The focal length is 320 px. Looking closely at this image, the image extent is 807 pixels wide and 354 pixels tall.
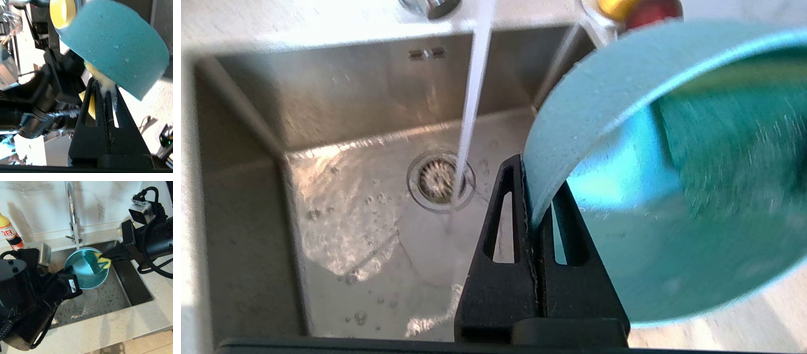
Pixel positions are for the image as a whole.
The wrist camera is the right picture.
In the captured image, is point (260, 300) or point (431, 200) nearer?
point (260, 300)

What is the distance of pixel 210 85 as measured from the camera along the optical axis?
349 mm

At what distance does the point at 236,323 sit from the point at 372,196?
26.4 centimetres

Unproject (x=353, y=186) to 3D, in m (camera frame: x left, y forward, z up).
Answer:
(0.230, 0.517, -0.009)

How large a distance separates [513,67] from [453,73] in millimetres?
110

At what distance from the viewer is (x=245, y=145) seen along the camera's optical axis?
397mm

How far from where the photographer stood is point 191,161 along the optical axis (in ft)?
0.931

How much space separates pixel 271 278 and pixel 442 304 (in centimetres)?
22.1

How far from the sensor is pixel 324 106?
0.458 m

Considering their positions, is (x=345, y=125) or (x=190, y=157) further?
(x=345, y=125)

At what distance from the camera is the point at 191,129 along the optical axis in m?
0.297

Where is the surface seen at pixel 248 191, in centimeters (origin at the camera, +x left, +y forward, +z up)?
(29.0, 37.1, -1.1)

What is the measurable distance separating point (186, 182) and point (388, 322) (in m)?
0.290

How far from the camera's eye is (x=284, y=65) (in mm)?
379

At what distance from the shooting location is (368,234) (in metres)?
0.493

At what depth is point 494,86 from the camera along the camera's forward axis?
0.565 m
